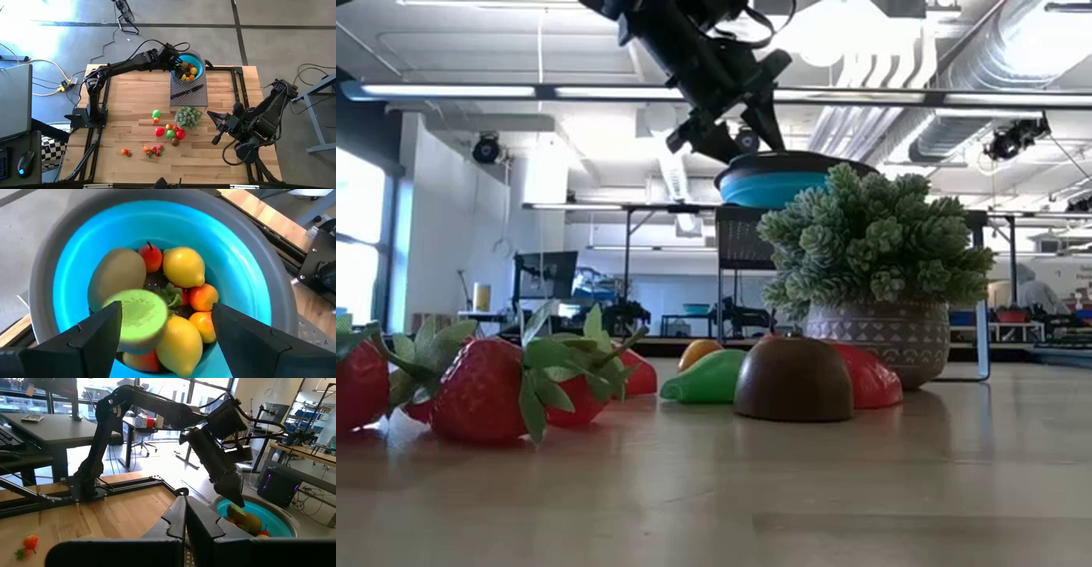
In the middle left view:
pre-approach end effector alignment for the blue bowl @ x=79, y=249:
7.2 centimetres left, 2.4 centimetres up
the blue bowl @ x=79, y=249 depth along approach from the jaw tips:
6.8 centimetres
